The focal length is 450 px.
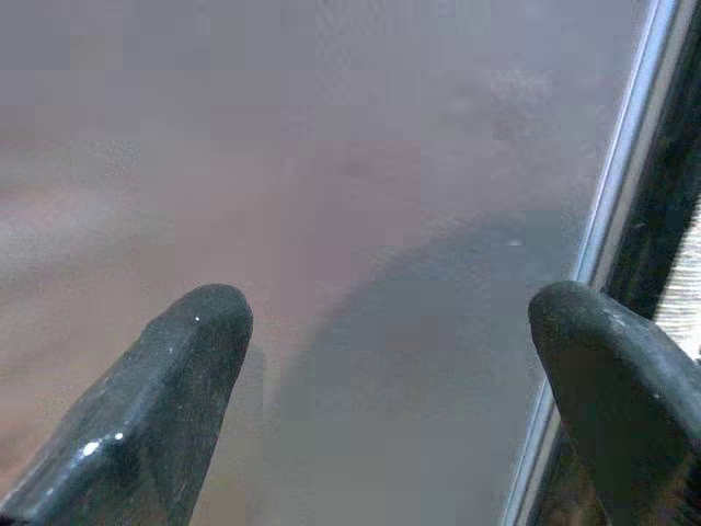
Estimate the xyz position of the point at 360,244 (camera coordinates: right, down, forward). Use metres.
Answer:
(0.002, -0.005, 0.141)

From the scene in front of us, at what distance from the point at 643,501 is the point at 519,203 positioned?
0.078 m

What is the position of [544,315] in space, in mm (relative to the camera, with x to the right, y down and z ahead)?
(39, 11, 92)

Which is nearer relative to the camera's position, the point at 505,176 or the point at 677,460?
the point at 677,460

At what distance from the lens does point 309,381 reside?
0.525ft

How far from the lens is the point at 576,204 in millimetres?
121

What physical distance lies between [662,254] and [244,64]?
12.8 cm

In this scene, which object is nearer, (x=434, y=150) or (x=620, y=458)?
(x=620, y=458)

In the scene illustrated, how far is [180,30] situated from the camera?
13.7cm

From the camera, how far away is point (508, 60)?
11.3cm

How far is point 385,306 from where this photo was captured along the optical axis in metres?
0.145

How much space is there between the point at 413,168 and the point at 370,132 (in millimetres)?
16

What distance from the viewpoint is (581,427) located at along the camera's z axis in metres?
0.080

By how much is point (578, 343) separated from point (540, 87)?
0.068 metres

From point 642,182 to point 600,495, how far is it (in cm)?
7.7

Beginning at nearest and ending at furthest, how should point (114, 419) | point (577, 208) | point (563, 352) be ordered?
1. point (114, 419)
2. point (563, 352)
3. point (577, 208)

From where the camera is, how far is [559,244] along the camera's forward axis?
0.410 feet

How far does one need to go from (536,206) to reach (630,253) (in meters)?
0.027

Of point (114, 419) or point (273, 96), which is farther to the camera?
point (273, 96)

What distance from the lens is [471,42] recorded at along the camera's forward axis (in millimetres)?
115

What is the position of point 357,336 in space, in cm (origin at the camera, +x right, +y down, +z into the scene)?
(0.1, 2.5, 15.1)

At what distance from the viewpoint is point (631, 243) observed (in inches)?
4.59

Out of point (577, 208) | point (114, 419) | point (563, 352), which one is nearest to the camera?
point (114, 419)
